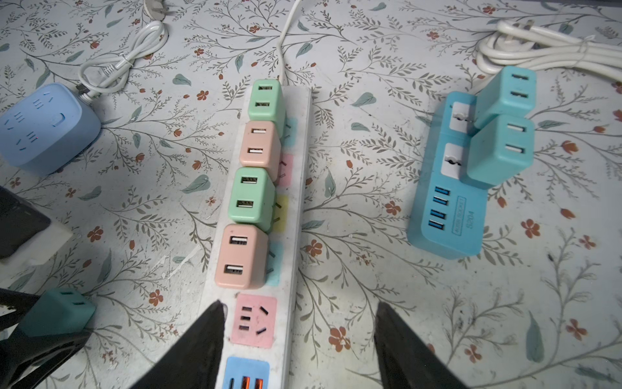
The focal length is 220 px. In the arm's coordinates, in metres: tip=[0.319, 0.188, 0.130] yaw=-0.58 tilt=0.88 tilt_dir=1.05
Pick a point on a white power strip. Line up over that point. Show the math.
White power strip: at (279, 288)
Spot straight below the gripper: (307, 301)
Offset right in the image ≈ -0.022 m
Offset up in the image ≈ 0.010 m
Image right, in the arm's axes = (cos(yaw), sin(yaw)) = (cos(-0.58), sin(-0.58)) = (0.836, -0.548)
Image up, in the arm's axes = (-sin(yaw), cos(yaw)) = (0.548, 0.836)
Move = offset right × image right + offset up × image up = -0.022 × (0.836, -0.548) + 0.010 × (0.548, 0.836) = (-0.013, 0.020) m
Goal = tip + move = (0.319, 0.188) + (-0.013, 0.020) = (0.306, 0.208) m
Distance to move = √((-0.013)² + 0.020²) = 0.024 m
Lined up before moving (within 0.02 m)? 0.024 ≥ 0.02, so no
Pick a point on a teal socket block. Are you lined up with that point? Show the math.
Teal socket block: at (253, 192)
Spot straight below the gripper: (307, 301)
Offset right in the image ≈ -0.035 m
Offset up in the image ≈ 0.072 m
Image right, in the arm's axes = (cos(yaw), sin(yaw)) = (cos(-0.58), sin(-0.58)) = (0.836, -0.548)
Image up, in the arm's axes = (-sin(yaw), cos(yaw)) = (0.548, 0.836)
Move = offset right × image right + offset up × image up = -0.035 × (0.836, -0.548) + 0.072 × (0.548, 0.836) = (0.010, 0.079) m
Goal = tip + move = (0.319, 0.188) + (0.010, 0.079) = (0.329, 0.267) m
Distance to move = √(0.010² + 0.079²) = 0.080 m
Lined up (within 0.02 m)? 0.080 ≥ 0.02, so no
